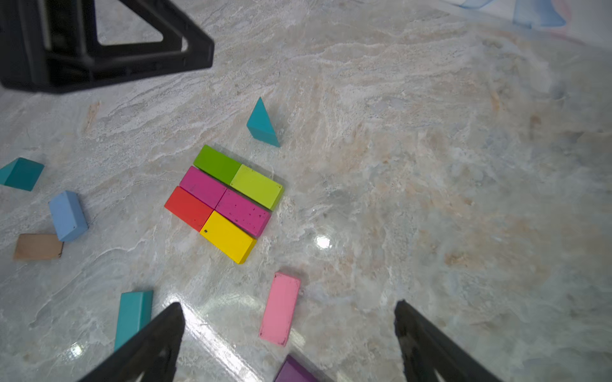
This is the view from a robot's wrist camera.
* **the teal flat block at (133, 317) vertical alignment error from the gripper's centerline, hand camera:** Down 14 cm.
* **jaw alignment to the teal wedge:** Left 4 cm, up 3 cm.
* **gripper-closest of the light blue block at (68, 215) and the pink block at (280, 309):** The pink block.
* **the building blocks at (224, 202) L/R of the gripper:** Left.
* **L/R offset from the gripper to the tan block at (39, 246):** Left 33 cm.
